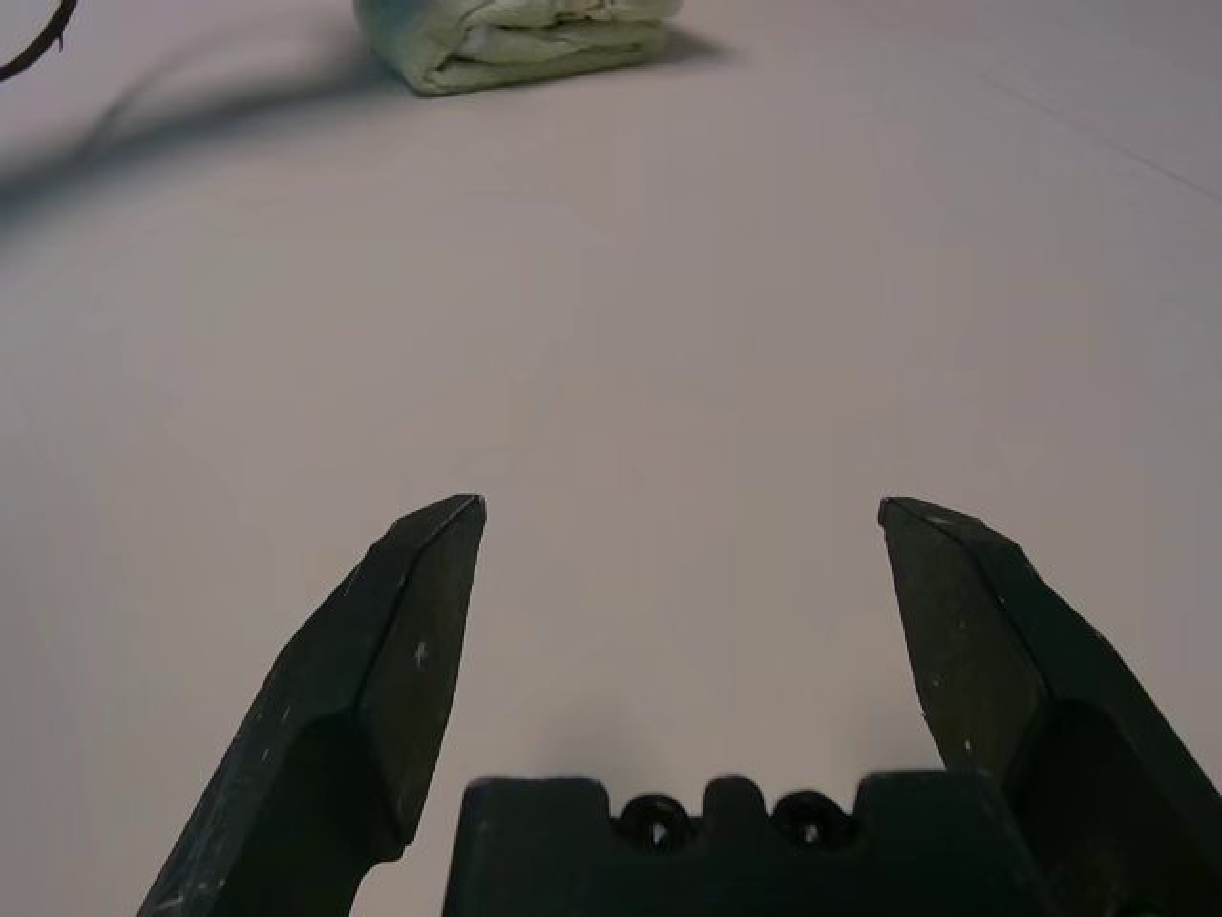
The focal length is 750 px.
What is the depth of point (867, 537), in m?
0.221
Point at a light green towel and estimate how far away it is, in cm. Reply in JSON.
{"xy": [451, 46], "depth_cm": 42.1}
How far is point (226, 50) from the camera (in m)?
0.440
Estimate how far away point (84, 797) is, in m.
0.162
